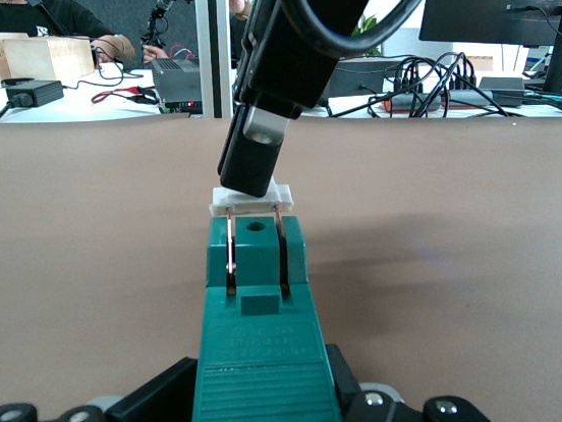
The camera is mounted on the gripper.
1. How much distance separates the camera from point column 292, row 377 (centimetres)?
Point column 292, row 377 sits about 11.6 cm away.
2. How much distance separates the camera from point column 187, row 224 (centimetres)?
Point column 187, row 224 sits about 27.2 cm away.
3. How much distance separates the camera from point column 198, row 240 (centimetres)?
Point column 198, row 240 sits about 25.3 cm away.
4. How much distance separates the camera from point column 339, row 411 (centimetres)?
Point column 339, row 411 sits about 10.9 cm away.
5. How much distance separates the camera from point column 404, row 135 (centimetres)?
Point column 404, row 135 sits about 49.4 cm away.
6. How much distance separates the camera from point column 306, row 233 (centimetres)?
Point column 306, row 233 sits about 26.3 cm away.
